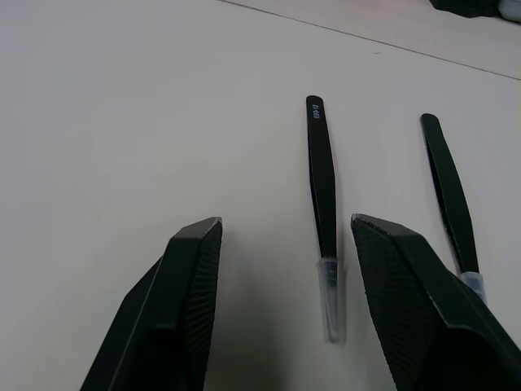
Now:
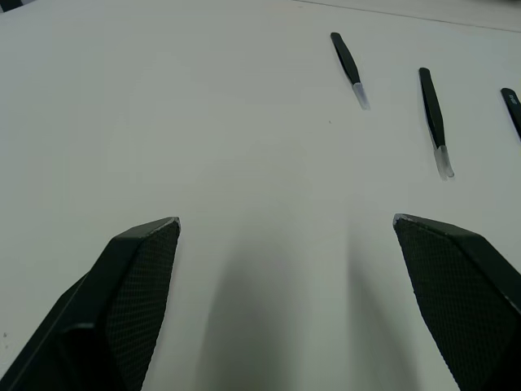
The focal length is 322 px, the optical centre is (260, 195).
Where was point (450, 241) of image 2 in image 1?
on the gripper
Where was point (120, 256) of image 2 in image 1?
on the gripper
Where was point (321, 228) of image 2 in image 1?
out of view
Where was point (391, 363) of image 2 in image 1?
out of view
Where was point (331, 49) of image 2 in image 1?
[421, 155]
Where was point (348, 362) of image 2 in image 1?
out of view
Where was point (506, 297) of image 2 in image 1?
on the gripper
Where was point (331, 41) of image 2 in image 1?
[422, 135]
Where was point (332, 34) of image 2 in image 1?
[425, 121]
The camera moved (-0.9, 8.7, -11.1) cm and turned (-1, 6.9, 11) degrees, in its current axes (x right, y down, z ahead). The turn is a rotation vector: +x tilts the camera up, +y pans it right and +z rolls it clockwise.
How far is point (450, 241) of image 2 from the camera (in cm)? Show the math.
Match in image 1: it moves with the camera, so can't triangulate
Estimated depth ≈ 7.2 cm
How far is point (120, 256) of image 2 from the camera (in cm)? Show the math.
Match in image 1: it moves with the camera, so can't triangulate
Estimated depth ≈ 6.7 cm
